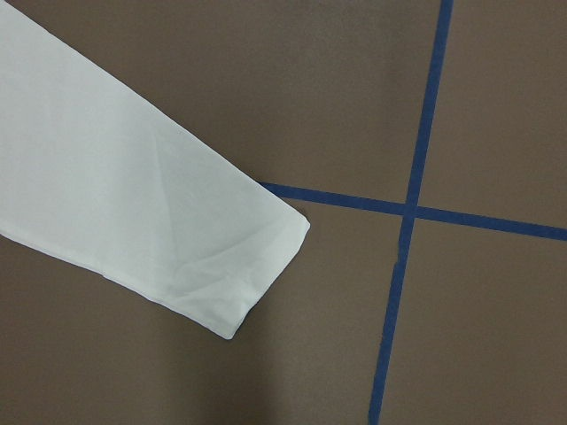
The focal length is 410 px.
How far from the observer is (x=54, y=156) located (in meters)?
0.352

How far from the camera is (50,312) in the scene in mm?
362

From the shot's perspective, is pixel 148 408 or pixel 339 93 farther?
pixel 148 408

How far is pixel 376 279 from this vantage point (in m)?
0.351

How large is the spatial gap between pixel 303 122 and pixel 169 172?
121 mm

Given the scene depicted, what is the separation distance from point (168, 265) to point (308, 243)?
0.123 meters

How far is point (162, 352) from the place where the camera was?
36.3 centimetres

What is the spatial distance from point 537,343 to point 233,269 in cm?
26.8

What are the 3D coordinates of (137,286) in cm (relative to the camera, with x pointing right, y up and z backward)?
(-12.8, -6.6, -35.7)

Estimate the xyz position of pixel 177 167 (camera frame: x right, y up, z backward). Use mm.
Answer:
(-91, 37, -350)

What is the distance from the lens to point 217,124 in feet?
1.140

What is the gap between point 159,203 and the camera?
352 mm

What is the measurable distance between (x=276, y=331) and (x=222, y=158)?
0.515 feet

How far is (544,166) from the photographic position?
0.340 meters

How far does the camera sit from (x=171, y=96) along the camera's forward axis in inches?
13.67

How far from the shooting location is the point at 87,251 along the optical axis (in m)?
0.356

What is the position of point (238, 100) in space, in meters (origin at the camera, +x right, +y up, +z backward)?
(-0.039, 0.093, -0.345)

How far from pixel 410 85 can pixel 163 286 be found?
270mm

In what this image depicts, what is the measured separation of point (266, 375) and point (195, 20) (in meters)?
0.311
